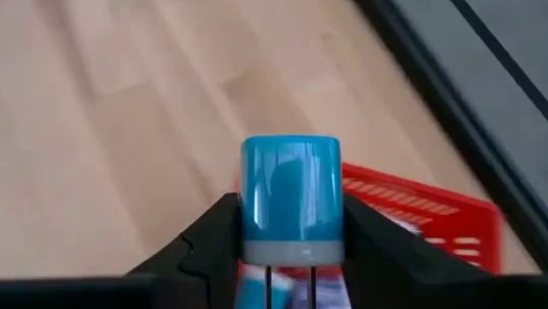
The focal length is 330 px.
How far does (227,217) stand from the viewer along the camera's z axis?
0.085 m

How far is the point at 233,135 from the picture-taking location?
23.6 centimetres

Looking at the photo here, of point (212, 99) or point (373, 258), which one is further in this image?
point (212, 99)

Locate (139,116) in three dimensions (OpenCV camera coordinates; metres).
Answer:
(-0.094, -0.027, 0.226)

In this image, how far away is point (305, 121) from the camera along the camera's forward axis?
0.252 m

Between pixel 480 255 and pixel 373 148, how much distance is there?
0.316 feet

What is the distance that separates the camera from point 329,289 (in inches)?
6.82

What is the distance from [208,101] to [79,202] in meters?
0.108

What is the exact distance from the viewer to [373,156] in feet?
0.837

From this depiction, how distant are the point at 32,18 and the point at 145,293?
275mm

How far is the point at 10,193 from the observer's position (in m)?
0.196

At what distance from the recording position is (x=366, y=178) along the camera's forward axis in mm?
192

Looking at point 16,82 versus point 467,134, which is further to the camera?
point 467,134

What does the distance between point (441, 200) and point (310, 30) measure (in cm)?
16.5

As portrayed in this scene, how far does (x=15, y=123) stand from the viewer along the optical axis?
20.8 centimetres

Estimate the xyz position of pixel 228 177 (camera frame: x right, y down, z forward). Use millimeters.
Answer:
(-31, 16, 227)

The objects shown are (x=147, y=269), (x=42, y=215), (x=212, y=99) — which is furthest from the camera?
(x=212, y=99)
